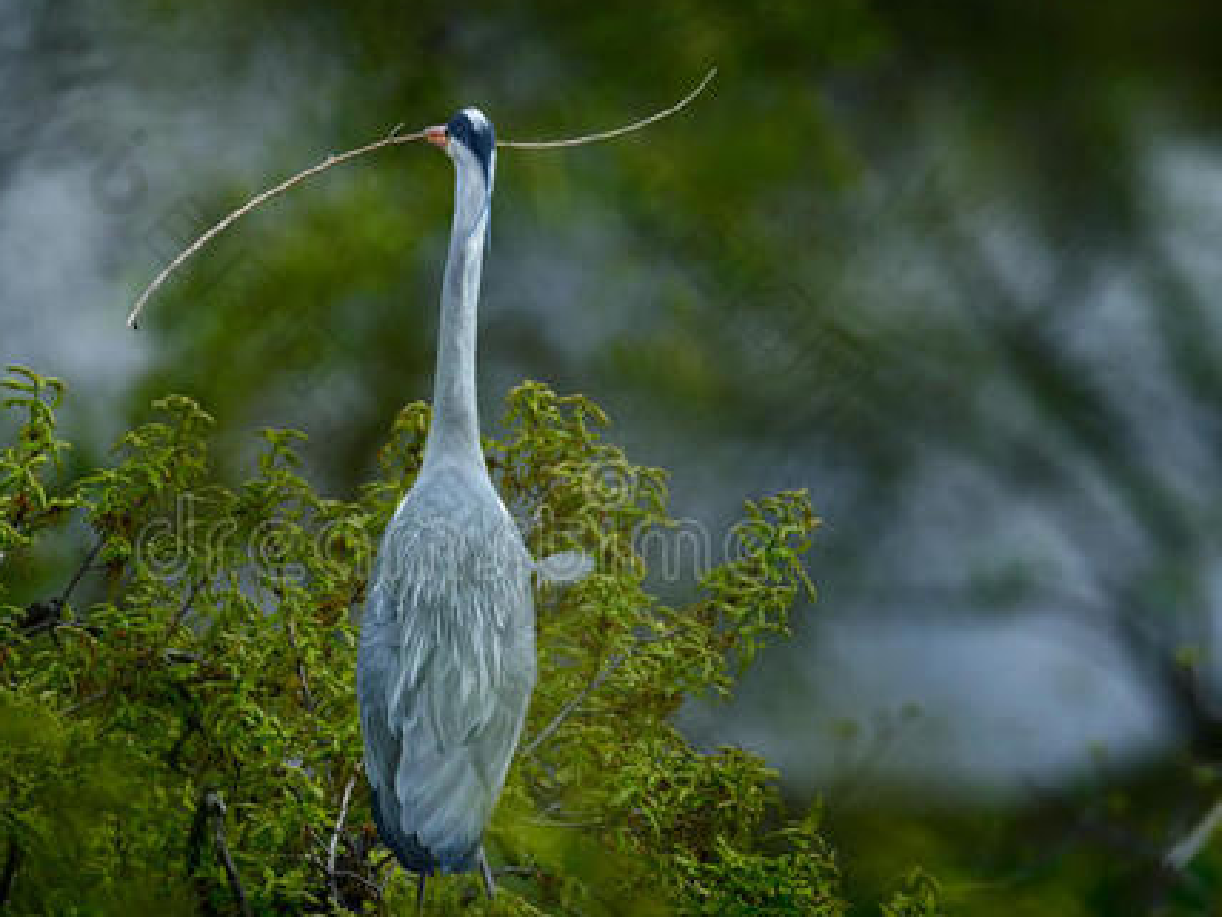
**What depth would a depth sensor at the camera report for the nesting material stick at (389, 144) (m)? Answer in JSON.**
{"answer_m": 2.70}

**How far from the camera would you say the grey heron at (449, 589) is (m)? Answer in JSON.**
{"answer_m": 2.46}

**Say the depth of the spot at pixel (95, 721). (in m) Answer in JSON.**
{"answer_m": 2.61}

